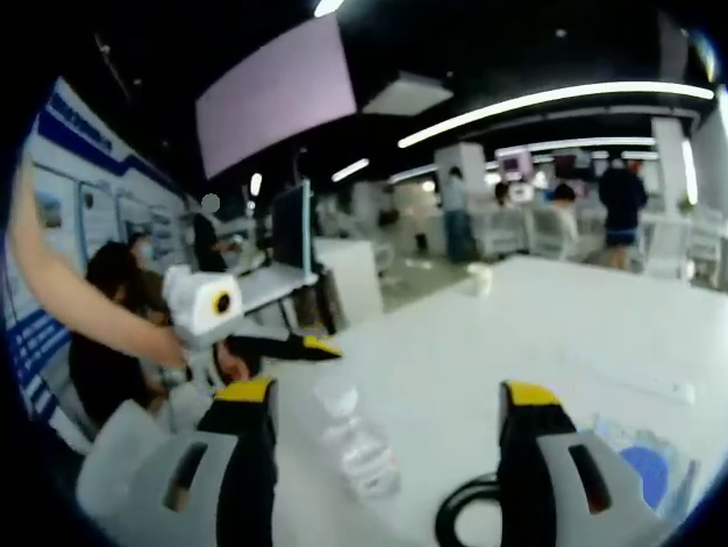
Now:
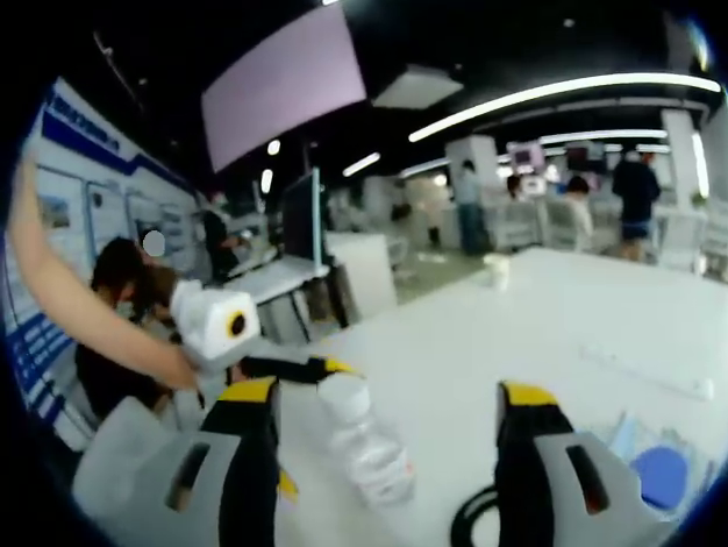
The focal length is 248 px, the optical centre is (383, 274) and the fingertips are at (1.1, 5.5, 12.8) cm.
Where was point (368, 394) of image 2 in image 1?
[358, 394]
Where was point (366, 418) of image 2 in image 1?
[356, 415]
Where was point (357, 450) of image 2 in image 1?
[347, 445]
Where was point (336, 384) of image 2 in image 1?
[328, 383]
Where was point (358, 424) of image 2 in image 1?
[349, 420]
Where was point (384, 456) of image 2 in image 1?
[371, 451]
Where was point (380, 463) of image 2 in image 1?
[368, 457]
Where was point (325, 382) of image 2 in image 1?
[317, 382]
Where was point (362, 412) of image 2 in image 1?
[352, 408]
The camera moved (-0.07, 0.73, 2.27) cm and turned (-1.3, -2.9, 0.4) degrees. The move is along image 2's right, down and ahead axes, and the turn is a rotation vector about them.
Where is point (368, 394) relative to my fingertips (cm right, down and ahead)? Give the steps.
In image 1: (358, 394)
Lens distortion: small
Corrected for the turn = (358, 394) rotated by (1.3, 2.9, -0.4) degrees = (372, 387)
Disparity in y = 387 − 394 = -7 px, too small to triangulate
Depth by eye ≈ 15.1 cm
Right of the camera ≈ -1.0 cm
Down from the camera ≈ 8.0 cm
From the fingertips = (right, down, depth) − fingertips = (-1.0, 8.0, 15.1) − (1.1, 5.5, 12.8) = (-2.1, 2.5, 2.3) cm
Between the fingers? no
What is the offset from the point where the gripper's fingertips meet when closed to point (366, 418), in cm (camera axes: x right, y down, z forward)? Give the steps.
In image 1: (356, 415)
Lens distortion: too large to triangulate
Depth by eye ≈ 13.9 cm
Right of the camera ≈ -1.1 cm
Down from the camera ≈ 9.2 cm
From the fingertips = (right, down, depth) − fingertips = (-1.1, 9.2, 13.9) − (1.1, 5.5, 12.8) = (-2.2, 3.7, 1.1) cm
Between the fingers? no
